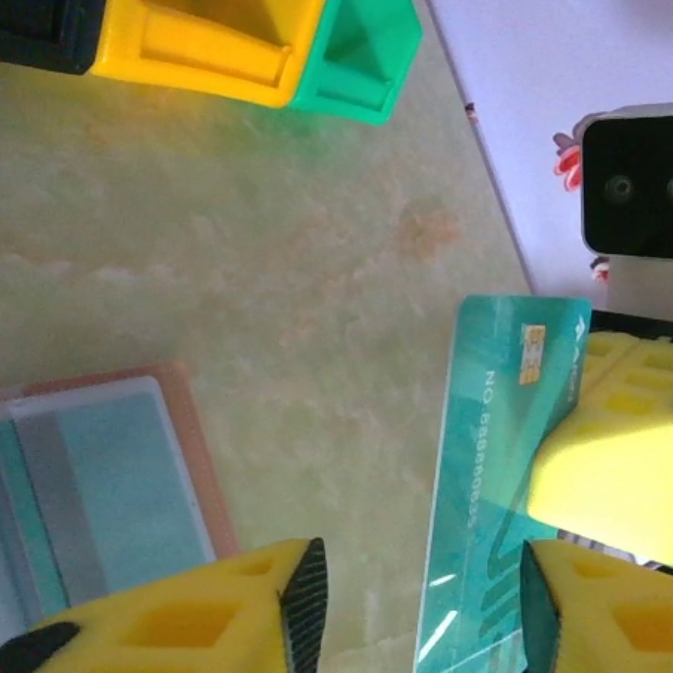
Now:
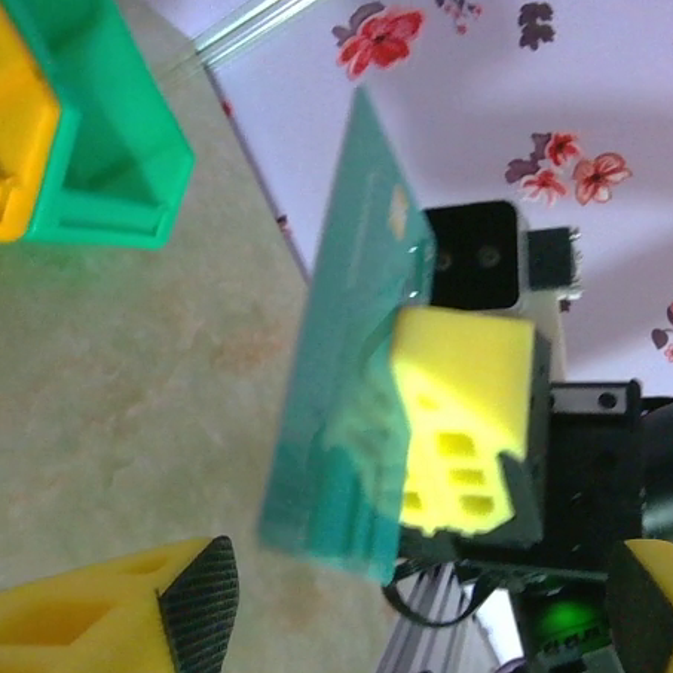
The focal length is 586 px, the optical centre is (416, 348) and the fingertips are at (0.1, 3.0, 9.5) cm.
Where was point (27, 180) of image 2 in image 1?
[299, 50]
